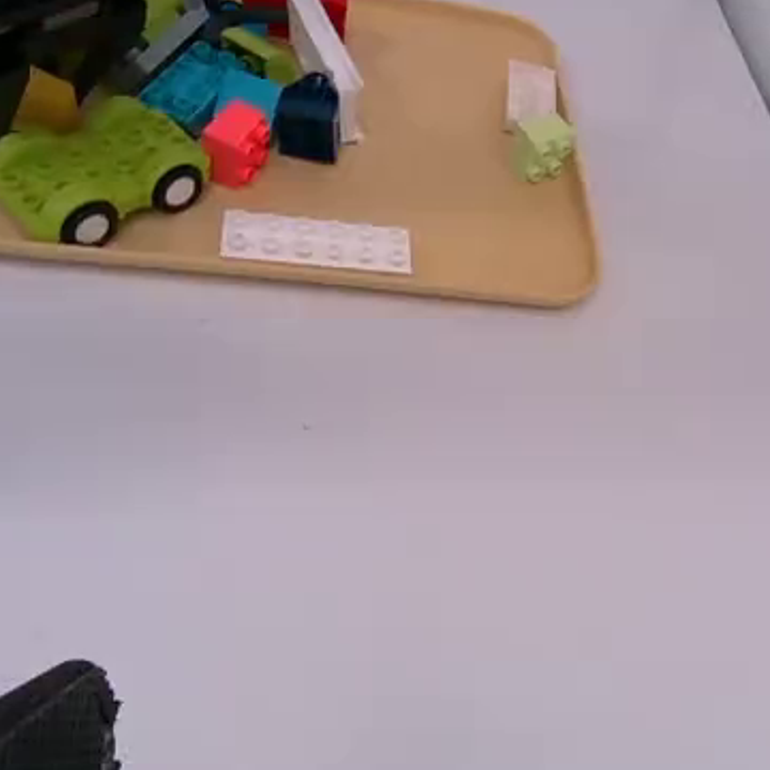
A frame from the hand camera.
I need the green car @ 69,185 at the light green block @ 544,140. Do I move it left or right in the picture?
right

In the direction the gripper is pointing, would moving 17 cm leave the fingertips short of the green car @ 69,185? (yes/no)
Yes

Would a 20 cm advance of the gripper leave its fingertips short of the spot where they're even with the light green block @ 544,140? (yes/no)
Yes

